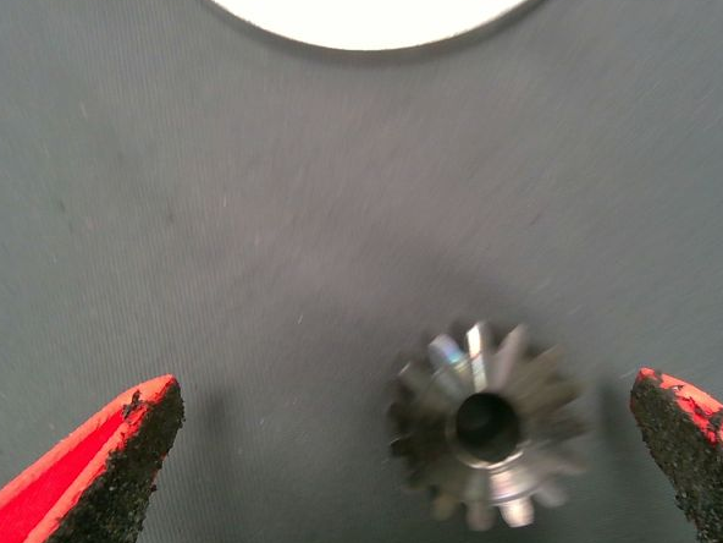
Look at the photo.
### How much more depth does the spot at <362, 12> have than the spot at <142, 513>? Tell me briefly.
The spot at <362, 12> sits deeper in the scene than the spot at <142, 513>, by 0.037 metres.

